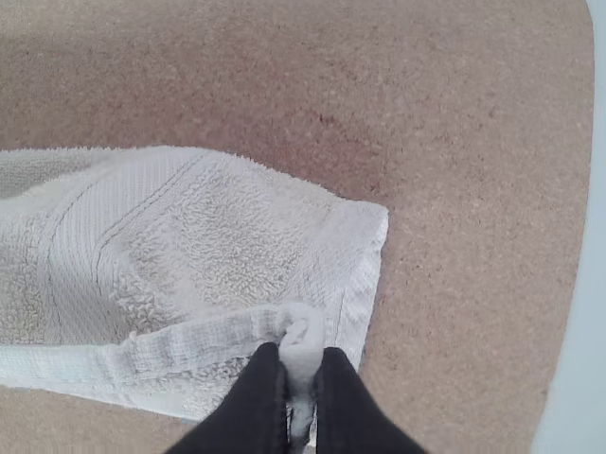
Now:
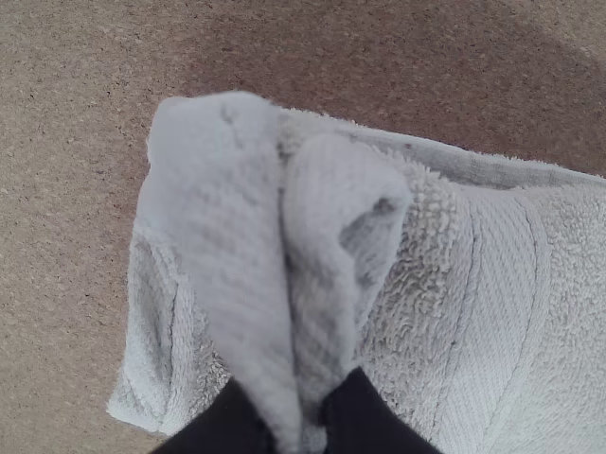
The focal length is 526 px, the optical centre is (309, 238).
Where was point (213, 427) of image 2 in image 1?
on the gripper
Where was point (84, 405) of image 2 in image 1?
out of view
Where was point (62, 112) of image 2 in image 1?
out of view
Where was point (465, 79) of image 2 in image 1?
[65, 110]
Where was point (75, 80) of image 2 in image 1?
out of view
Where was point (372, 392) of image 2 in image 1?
on the gripper
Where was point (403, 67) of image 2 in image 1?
[32, 109]
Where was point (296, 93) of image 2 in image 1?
out of view
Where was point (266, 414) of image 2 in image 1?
on the gripper
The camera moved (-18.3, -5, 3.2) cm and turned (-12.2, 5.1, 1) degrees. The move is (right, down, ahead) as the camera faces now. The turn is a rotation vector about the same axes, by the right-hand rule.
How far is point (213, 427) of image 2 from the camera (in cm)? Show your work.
In image 1: it moves with the camera, so can't triangulate
Depth by eye ~ 5.9 cm
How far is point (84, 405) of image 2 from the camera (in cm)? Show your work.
In image 1: out of view, so can't triangulate
Depth by eye ~ 16.0 cm
